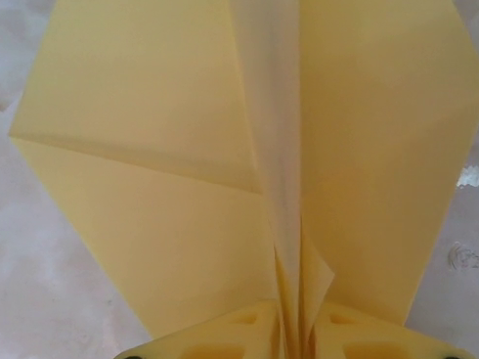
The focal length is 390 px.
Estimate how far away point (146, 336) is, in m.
0.109
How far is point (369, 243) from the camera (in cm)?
10.2
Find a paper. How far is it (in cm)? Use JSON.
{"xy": [237, 89], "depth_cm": 10.6}
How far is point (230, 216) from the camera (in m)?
0.105
